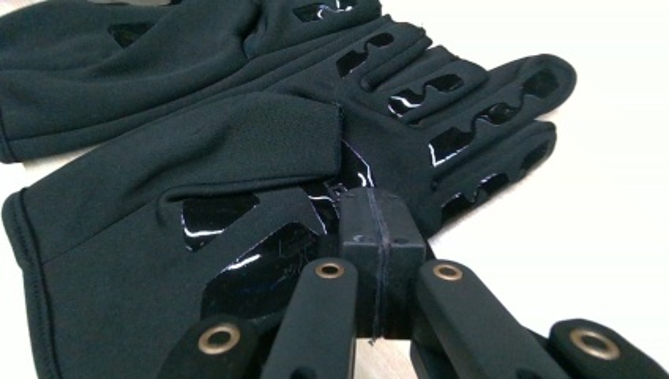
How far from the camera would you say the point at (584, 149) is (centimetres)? 14.5
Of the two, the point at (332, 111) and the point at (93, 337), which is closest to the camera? point at (93, 337)
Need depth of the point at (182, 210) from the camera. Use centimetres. 12.8
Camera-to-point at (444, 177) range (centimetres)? 13.5
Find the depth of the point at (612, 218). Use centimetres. 13.3
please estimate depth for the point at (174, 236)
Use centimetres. 12.4
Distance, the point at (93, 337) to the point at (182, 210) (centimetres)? 4.8
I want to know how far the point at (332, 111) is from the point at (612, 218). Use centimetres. 11.9
